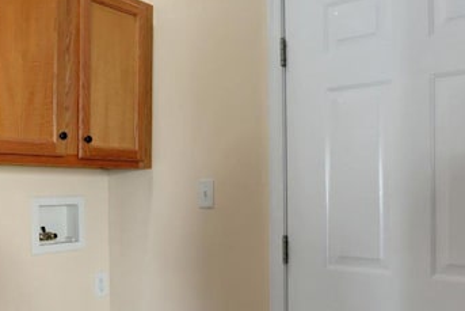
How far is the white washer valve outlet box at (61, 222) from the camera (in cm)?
237.3
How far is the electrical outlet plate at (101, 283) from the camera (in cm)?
253.7
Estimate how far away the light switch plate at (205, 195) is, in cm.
218.4
